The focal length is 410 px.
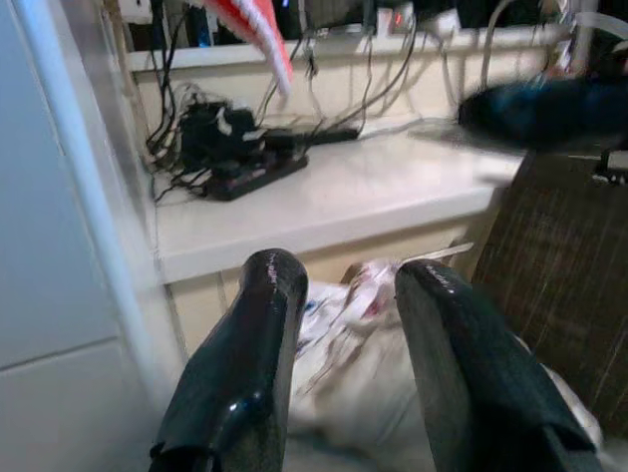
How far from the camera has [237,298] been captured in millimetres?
80

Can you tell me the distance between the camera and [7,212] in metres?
0.20

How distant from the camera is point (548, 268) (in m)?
0.54

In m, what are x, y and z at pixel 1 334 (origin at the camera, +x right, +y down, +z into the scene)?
(-0.167, 0.053, 0.215)

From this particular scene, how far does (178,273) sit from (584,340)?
0.50m

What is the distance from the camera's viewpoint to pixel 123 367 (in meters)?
0.25

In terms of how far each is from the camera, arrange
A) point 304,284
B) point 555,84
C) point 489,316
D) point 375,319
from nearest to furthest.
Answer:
point 489,316 < point 304,284 < point 555,84 < point 375,319

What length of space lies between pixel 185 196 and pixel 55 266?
0.47 m

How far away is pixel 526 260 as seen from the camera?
570 millimetres

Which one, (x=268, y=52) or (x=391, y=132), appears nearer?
(x=268, y=52)

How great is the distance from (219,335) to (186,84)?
900 millimetres

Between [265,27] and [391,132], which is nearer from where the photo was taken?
[265,27]

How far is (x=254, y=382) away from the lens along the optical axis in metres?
0.06

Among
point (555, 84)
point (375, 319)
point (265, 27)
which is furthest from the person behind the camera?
point (375, 319)

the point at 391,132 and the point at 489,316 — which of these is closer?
the point at 489,316

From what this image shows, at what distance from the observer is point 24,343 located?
8.75 inches

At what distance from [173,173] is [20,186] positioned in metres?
0.54

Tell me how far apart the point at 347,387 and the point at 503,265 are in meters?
0.37

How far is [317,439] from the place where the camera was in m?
0.35

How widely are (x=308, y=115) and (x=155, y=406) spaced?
849 millimetres

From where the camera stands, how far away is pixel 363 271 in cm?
55.9

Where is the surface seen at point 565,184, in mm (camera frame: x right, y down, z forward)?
(332, -68, 528)

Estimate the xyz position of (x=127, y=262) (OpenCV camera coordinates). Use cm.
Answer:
(-11.1, 1.6, 24.0)
